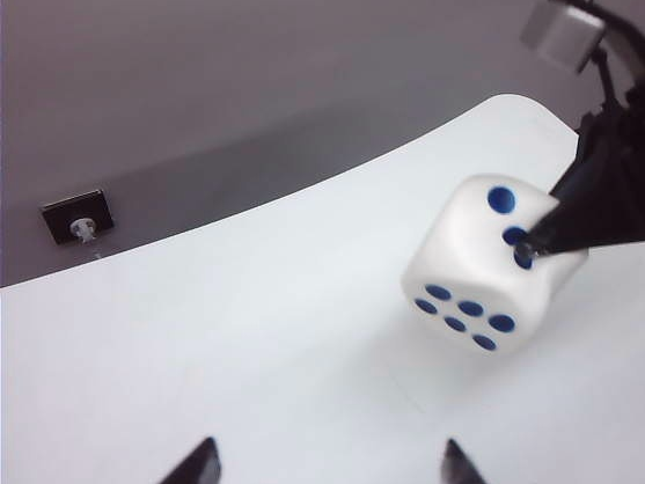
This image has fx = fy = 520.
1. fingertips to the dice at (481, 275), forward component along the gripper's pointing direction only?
approximately 167 mm
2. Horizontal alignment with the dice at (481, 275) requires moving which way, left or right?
right
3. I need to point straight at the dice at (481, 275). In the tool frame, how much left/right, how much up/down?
right: 60 mm; down: 65 mm
